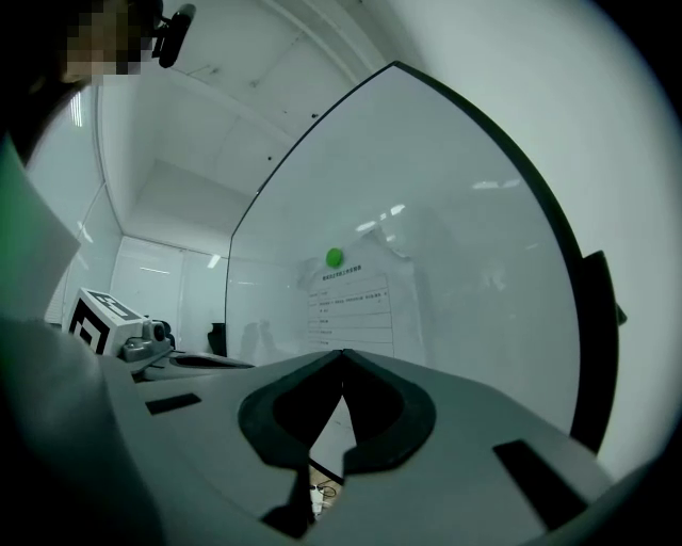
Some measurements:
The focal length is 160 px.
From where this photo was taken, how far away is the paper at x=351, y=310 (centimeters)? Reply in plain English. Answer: 21.0 centimeters from the camera.
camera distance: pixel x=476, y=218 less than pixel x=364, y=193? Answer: yes
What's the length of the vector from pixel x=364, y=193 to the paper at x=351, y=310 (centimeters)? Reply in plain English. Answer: Approximately 17.3 centimeters.
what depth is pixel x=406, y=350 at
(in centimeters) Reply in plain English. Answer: Depth: 15.2 centimeters.
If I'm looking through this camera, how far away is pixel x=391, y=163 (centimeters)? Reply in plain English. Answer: Close to 20.4 centimeters.
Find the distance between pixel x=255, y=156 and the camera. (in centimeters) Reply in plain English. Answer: Approximately 211.1 centimeters.
